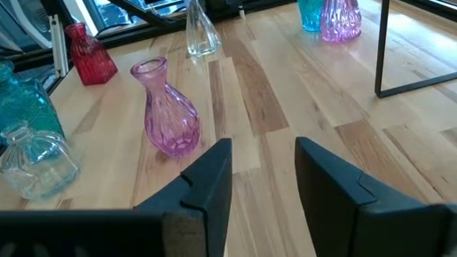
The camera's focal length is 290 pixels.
If the gripper always grabs whichever remaining object is closest to the camera, would it grab the red vase at (92, 60) earlier than the pink bottle-like vase at (171, 114)?

No.

If a pointer landed on the pink bottle-like vase at (171, 114) when it was meant for the red vase at (92, 60), which direction would correct it, right or left?

Left.

If a person has spotted the red vase at (92, 60), is looking rightward in the picture the right advice for finding the pink bottle-like vase at (171, 114)?

Yes.

Assuming they are the same real size, which would fill less of this camera's frame, the red vase at (92, 60) or the pink bottle-like vase at (171, 114)?

The red vase.

